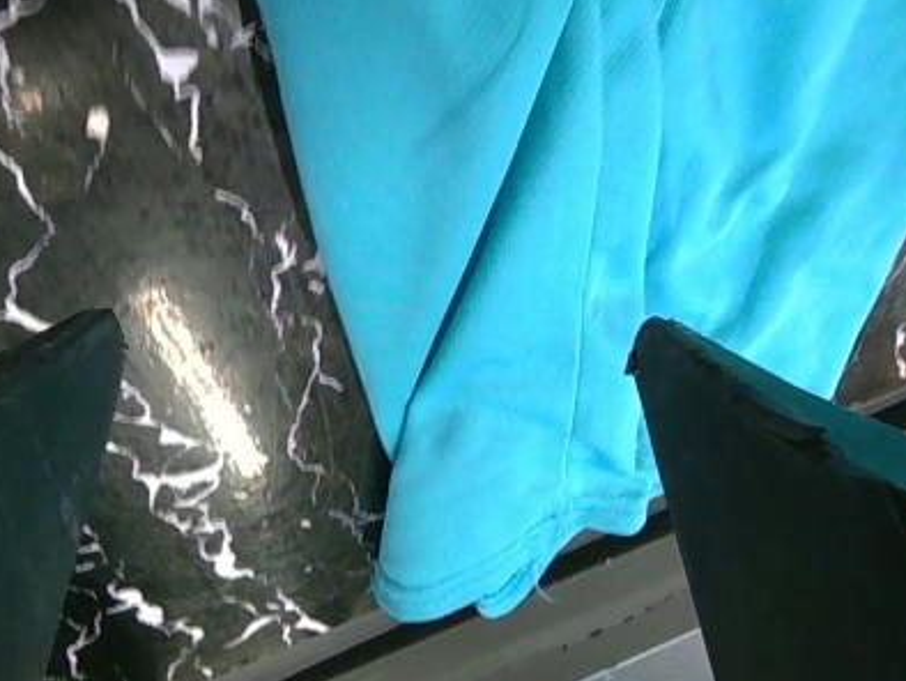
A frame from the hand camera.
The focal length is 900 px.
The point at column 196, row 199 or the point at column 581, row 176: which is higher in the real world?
The point at column 581, row 176
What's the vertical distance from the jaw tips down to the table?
About 2.7 inches
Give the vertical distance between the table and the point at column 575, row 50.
About 0.8 inches
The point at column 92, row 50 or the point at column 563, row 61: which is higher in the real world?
The point at column 563, row 61
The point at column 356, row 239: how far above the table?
About 0.6 inches
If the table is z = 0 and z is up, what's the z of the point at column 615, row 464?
About 0.8 inches
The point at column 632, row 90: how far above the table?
About 0.8 inches
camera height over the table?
About 6.6 inches
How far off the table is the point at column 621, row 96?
About 0.8 inches
